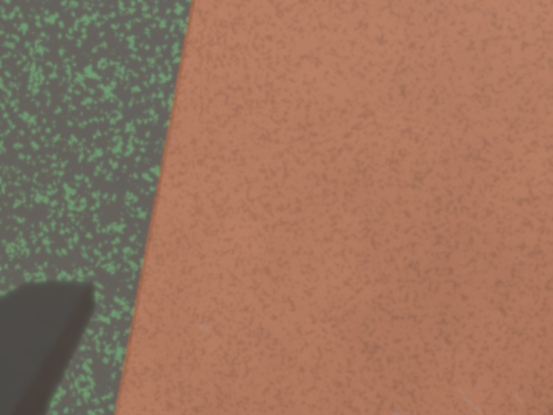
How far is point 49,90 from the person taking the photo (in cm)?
100.4

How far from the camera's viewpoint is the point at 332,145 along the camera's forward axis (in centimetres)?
24.2

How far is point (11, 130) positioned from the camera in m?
1.024

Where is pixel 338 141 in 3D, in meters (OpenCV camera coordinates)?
(0.018, -0.019, 0.241)

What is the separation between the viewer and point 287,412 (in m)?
0.255

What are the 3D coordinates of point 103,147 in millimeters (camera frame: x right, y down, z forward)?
(-200, -70, 994)

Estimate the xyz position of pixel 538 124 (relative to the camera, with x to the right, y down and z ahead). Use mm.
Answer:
(72, -23, 225)

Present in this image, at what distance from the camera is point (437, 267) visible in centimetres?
23.8

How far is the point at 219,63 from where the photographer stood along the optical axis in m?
0.249

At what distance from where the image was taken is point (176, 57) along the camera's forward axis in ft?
3.138

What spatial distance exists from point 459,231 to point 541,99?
43 mm

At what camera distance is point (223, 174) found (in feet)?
0.827

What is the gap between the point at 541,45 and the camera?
8.76 inches
